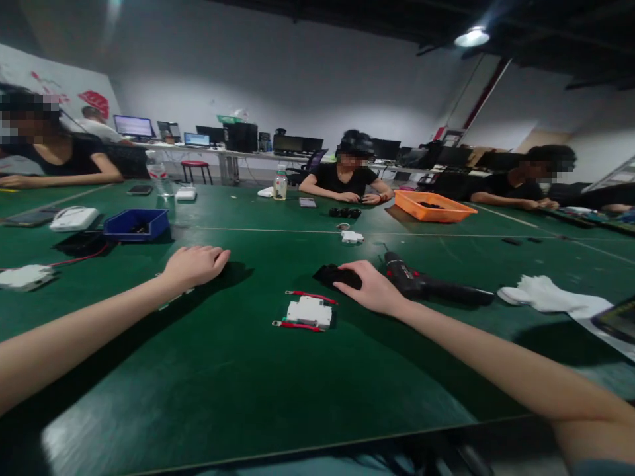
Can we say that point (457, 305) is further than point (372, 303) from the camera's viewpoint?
Yes

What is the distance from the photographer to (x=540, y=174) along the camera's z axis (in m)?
1.533

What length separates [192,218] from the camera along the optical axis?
71.0 cm

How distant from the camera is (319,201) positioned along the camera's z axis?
41.10 inches

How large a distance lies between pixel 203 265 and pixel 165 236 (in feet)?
0.993

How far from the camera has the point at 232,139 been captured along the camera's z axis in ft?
9.376

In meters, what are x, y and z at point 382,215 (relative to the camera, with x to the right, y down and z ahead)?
(0.304, -0.142, 0.988)

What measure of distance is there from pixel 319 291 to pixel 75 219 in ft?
2.420

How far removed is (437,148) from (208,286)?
3.943 meters

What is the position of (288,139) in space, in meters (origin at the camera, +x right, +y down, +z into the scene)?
(-0.485, -2.151, 3.417)

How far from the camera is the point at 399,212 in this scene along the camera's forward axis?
1062 millimetres

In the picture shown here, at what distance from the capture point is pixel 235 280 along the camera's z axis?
43.1cm

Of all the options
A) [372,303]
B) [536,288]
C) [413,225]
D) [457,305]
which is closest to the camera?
[372,303]

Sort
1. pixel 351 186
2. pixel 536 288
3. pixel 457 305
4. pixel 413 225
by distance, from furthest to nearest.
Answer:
pixel 351 186, pixel 413 225, pixel 536 288, pixel 457 305

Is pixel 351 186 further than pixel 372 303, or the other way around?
pixel 351 186

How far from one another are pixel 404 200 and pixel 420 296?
0.820m

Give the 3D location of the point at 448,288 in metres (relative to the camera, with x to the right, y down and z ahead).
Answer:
(0.275, 0.141, 0.450)

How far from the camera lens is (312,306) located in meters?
0.373

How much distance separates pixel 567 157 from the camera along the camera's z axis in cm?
134.9

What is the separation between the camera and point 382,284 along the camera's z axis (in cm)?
37.8

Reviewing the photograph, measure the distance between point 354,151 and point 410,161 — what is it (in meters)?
2.756

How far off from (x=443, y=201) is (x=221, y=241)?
112.5 cm
